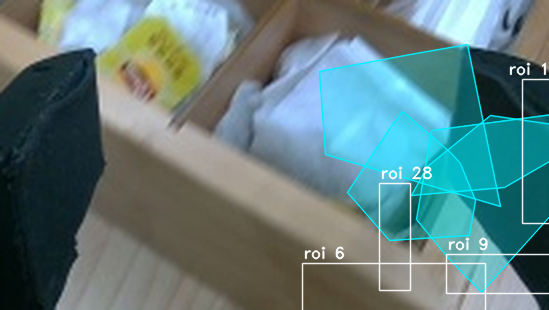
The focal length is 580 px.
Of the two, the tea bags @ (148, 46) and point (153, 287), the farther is point (153, 287).
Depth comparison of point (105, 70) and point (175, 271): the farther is point (175, 271).
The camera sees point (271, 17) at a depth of 17.7 cm.
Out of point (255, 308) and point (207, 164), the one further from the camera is point (255, 308).
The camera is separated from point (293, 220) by 14.0 cm.
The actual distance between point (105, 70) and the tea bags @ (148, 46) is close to 1.5 cm.
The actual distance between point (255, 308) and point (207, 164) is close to 6.8 cm.
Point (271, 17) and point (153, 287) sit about 10.0 cm from each other.
